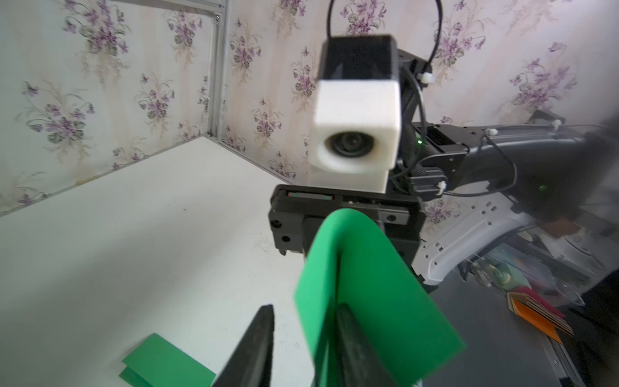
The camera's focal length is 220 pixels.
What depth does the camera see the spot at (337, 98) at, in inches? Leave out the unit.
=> 3.0
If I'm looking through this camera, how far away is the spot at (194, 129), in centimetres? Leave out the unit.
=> 82.2
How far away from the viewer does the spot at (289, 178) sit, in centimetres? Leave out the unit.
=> 87.7
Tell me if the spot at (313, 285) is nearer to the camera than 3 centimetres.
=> no
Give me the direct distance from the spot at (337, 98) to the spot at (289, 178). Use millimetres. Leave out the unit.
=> 804
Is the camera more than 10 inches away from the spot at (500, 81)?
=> yes
